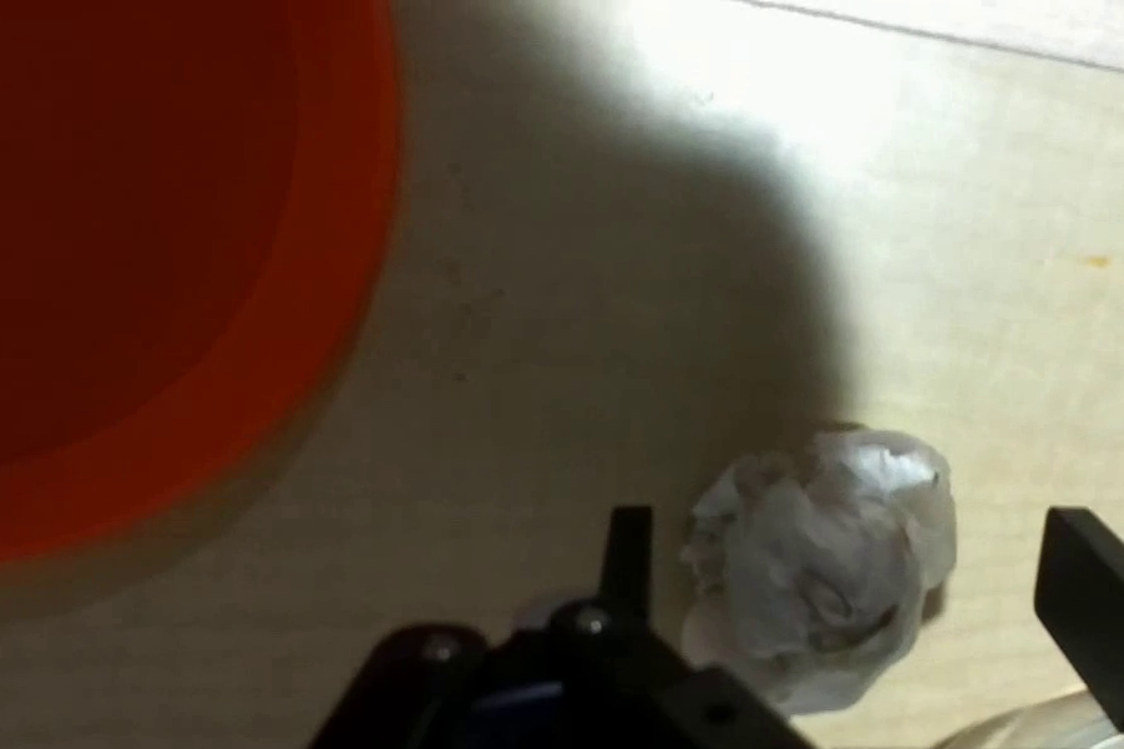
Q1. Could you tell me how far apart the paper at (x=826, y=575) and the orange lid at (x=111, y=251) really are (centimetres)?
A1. 13.3 centimetres

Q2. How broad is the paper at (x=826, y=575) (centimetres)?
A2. 5.4 centimetres

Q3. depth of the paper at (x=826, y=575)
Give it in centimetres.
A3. 16.6 centimetres

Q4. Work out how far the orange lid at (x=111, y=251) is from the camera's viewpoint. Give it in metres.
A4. 0.150 metres

